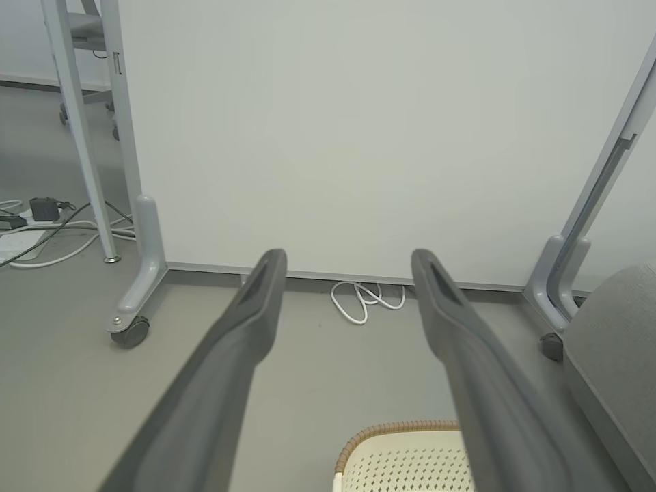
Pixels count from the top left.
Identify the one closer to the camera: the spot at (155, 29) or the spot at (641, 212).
The spot at (155, 29)

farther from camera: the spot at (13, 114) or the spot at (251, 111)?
The spot at (13, 114)

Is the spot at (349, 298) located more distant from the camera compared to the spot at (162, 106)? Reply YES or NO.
YES

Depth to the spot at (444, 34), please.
About 54.9 centimeters

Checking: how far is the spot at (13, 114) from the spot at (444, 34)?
About 248.1 centimeters

